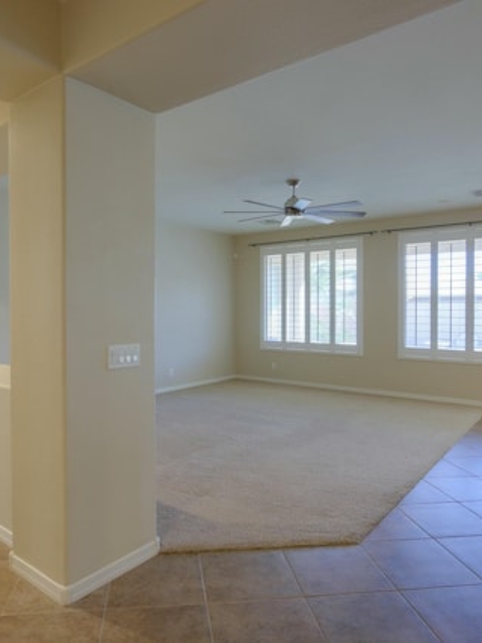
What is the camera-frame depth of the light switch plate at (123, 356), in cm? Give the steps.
Edge pixels: (107, 356), (140, 356)
Real size across the line of sight ~ 16.8 cm
Size in pixels = 140 - 107 = 33 px
Focal length ~ 460 px
Distance from the camera = focal length * real size / size in pixels = 460 * 16.8 / 33 = 234.2 cm
